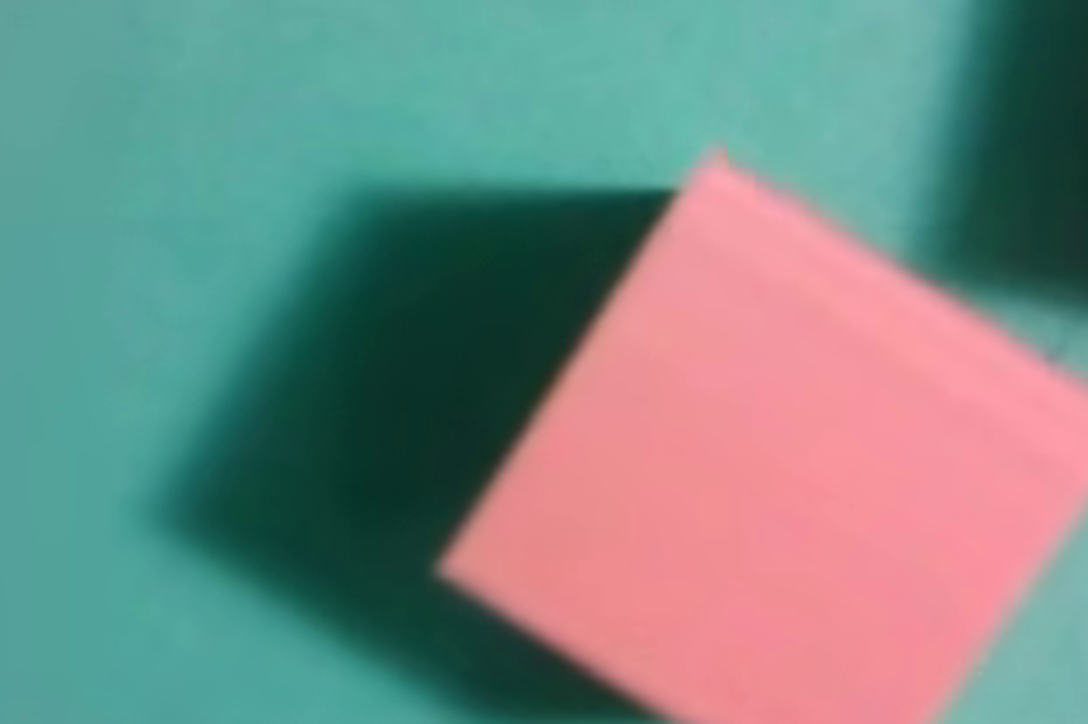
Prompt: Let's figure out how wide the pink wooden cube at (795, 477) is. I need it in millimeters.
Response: 30 mm, roughly.

